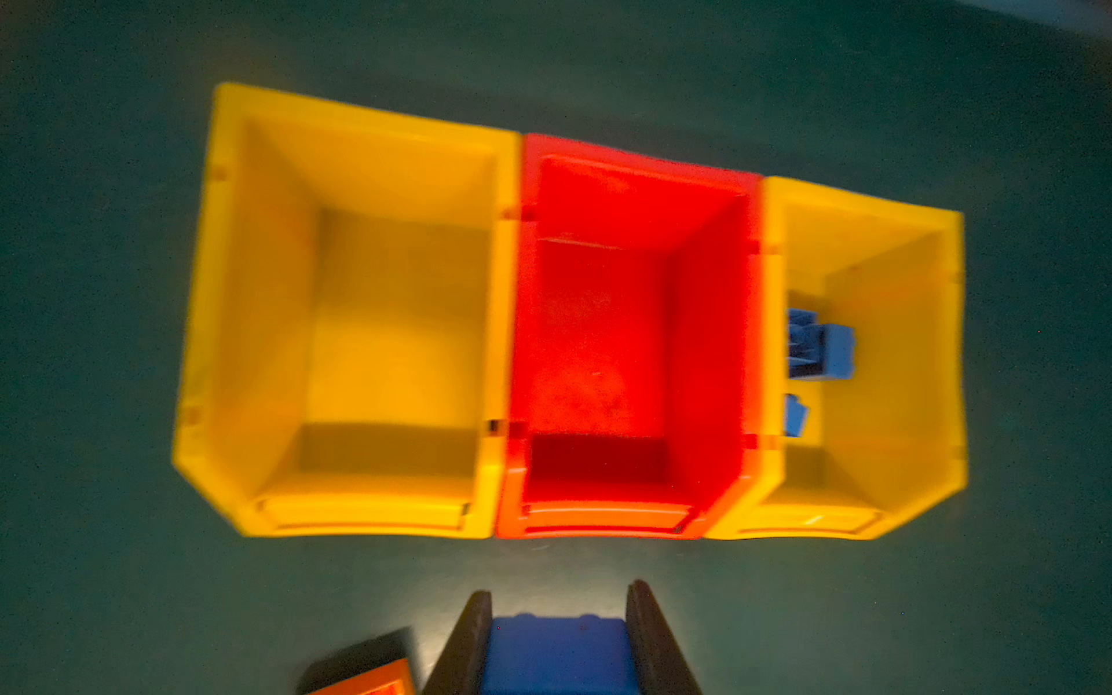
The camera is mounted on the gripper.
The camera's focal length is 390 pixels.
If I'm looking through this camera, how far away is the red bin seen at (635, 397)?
259 mm
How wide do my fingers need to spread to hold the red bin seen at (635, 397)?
117 mm
